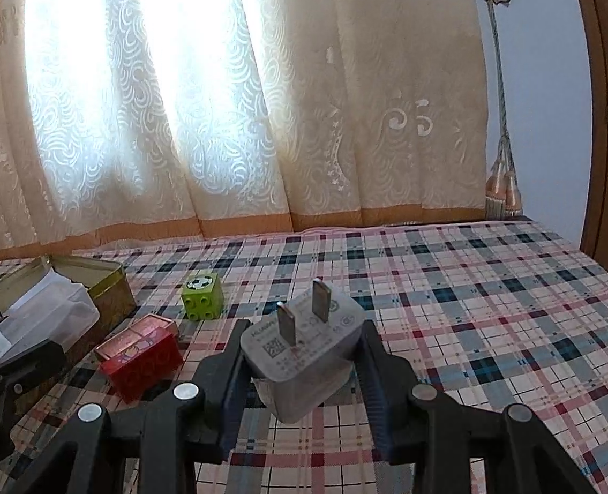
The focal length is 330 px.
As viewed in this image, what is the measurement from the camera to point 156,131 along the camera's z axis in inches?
16.49

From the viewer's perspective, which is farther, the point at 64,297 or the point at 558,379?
the point at 558,379

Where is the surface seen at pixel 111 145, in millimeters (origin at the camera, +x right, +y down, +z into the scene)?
(-320, -168, 462)

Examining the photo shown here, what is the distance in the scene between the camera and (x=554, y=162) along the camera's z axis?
48.8 cm

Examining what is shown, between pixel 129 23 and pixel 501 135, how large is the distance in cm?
60.8

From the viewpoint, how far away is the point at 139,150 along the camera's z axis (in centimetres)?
43.3

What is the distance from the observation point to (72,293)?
154 millimetres

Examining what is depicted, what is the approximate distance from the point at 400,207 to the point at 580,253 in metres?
0.281

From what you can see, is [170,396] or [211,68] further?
[211,68]

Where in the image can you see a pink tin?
[148,329]

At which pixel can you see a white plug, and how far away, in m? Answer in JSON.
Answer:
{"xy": [306, 354], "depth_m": 0.091}

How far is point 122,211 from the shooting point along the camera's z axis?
50.6cm

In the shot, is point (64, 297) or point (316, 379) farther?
point (64, 297)

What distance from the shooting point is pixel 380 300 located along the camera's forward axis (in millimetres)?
309

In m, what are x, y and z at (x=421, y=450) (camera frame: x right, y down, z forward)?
(0.027, 0.046, 0.061)

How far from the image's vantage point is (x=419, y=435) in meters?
0.064

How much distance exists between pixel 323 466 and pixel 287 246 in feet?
1.033

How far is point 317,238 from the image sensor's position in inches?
18.08

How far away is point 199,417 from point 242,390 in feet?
0.061

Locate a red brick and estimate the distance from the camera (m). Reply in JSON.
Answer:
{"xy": [143, 360], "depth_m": 0.215}
